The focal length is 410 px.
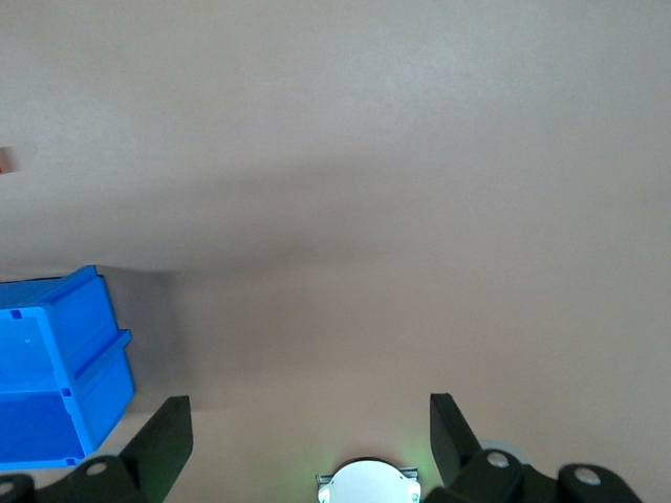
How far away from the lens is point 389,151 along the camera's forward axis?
559 millimetres

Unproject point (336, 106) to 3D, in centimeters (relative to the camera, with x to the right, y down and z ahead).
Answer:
(-0.2, -19.7, 54.3)

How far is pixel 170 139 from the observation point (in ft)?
1.849

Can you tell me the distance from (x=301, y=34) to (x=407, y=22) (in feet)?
0.441

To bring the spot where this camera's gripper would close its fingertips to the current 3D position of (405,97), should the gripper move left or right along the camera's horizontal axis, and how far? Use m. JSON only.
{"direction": "right", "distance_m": 0.100}

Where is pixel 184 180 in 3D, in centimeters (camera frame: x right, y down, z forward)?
(-22.1, -10.4, 58.2)

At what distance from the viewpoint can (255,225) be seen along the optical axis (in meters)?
0.600

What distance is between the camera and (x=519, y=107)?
21.03 inches

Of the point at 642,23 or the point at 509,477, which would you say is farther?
the point at 642,23

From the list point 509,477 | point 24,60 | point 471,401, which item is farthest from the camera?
point 471,401

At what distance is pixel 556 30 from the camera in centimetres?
50.3

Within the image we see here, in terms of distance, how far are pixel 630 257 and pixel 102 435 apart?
2.687 feet

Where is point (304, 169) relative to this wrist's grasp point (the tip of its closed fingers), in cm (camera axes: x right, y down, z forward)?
(-3.6, -17.8, 40.7)

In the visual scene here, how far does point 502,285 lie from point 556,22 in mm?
357

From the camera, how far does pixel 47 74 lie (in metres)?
0.542

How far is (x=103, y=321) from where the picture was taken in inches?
24.36

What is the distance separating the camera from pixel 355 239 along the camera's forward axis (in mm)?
601

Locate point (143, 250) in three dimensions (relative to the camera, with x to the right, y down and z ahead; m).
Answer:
(-0.298, -0.003, 0.619)

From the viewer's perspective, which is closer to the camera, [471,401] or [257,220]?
[257,220]

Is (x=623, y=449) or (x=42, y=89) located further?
(x=623, y=449)

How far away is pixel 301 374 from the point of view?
0.679 metres

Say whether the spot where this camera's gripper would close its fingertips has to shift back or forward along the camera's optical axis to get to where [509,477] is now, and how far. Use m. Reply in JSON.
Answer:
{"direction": "back", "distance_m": 0.067}

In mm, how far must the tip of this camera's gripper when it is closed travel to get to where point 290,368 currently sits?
534

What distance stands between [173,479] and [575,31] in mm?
620

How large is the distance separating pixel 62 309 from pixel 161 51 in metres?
0.364

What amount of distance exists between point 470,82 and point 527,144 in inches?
4.56

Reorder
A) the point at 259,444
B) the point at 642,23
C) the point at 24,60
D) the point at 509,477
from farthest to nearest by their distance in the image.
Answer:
the point at 259,444 > the point at 24,60 > the point at 642,23 > the point at 509,477
